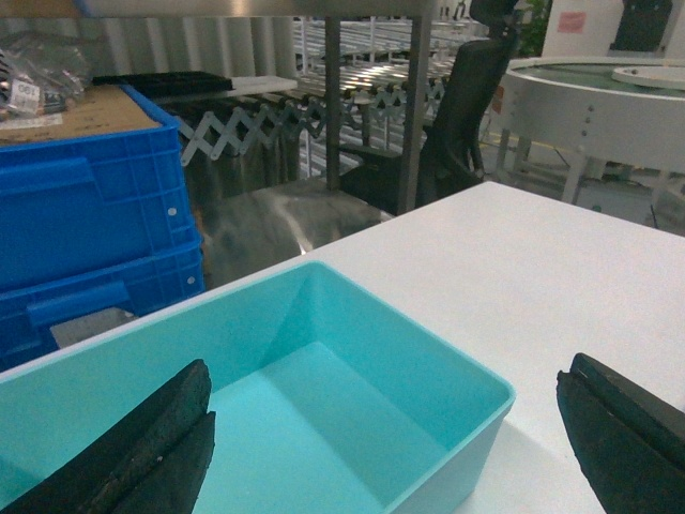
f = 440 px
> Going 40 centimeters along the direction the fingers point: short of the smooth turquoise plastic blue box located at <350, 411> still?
no
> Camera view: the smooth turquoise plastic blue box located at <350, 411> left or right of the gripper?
left
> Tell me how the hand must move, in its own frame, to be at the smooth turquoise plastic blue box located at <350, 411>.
1.0 centimeters to the left; 24.3 centimeters down; 19.8 centimeters forward
